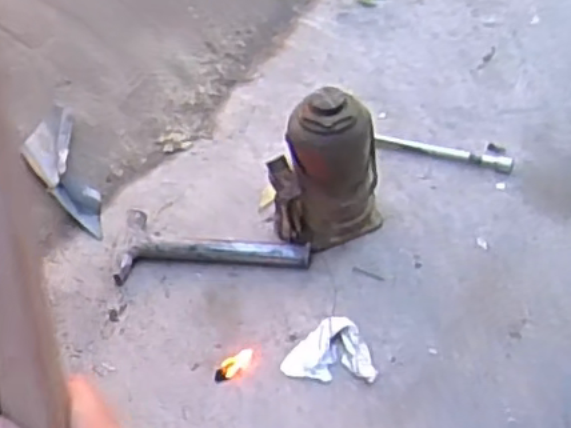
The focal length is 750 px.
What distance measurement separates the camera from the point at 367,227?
111.5 centimetres

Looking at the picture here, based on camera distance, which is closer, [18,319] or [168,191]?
[18,319]

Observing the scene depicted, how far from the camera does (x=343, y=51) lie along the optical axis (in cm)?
137.4

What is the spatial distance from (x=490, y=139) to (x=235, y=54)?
1.560ft

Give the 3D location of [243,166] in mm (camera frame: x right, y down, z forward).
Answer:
(-70, -78, 1229)

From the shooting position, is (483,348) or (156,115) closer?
(483,348)

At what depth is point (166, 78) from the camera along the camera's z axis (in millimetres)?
1335

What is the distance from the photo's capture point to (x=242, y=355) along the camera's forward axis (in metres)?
0.992

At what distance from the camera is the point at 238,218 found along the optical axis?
1165 mm

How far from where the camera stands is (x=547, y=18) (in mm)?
1383

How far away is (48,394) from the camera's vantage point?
0.337m

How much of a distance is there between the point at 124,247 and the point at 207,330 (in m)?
0.184

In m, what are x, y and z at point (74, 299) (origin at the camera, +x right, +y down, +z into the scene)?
(-0.309, 0.125, 1.075)

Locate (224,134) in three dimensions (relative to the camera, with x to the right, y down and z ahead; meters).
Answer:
(-0.104, -0.135, 1.271)

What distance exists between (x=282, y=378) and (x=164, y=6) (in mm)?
797

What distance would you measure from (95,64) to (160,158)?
9.58 inches

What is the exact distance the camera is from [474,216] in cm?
112.2

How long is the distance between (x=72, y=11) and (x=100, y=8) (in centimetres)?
5.3

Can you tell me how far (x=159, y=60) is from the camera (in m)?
1.356

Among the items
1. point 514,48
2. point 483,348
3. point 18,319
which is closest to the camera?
point 18,319

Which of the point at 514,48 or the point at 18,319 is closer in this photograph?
the point at 18,319

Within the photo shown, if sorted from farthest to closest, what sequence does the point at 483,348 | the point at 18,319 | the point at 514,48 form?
the point at 514,48, the point at 483,348, the point at 18,319

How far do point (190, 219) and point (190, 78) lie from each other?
0.302 meters
